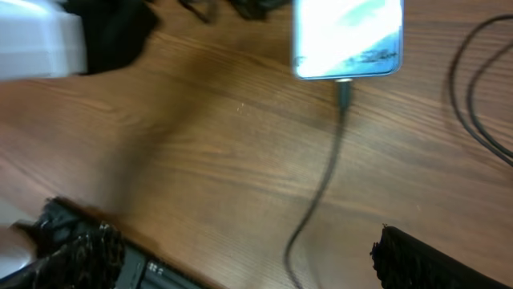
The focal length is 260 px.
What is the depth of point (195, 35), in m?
0.460
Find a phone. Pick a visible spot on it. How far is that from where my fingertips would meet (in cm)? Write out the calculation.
Where the fingertips would meet: pixel (253, 239), depth ≈ 9.5 cm
Phone: pixel (348, 30), depth ≈ 19.0 cm
Ahead = object depth − fingertip depth = 19.0 − 9.5 = 9.5 cm
Right of the fingertips ≈ 6.9 cm
Down from the fingertips ≈ -11.7 cm
Distance = √(ahead² + right² + down²) = √(9.5² + 6.9² + (-11.7)²) = 16.6 cm
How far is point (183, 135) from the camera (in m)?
0.445
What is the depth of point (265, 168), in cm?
39.9
